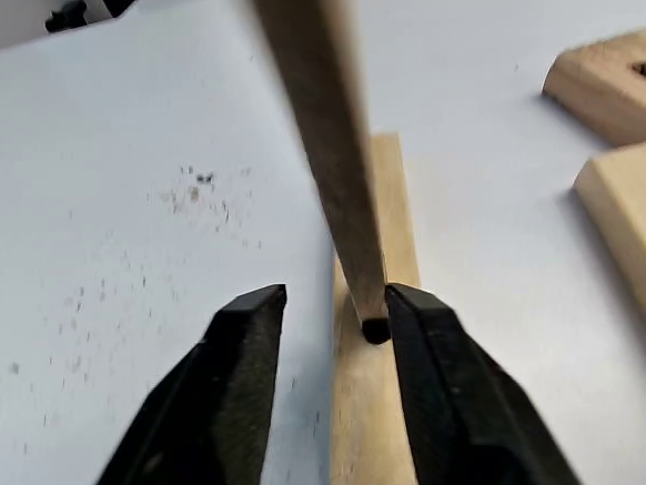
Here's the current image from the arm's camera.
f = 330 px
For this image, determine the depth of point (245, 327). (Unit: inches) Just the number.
2.7

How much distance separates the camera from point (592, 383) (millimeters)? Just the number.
123

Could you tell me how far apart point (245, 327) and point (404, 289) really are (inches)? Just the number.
1.7

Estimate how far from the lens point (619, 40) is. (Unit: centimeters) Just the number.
21.0

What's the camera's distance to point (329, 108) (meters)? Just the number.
0.054

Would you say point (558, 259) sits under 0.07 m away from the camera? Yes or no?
no

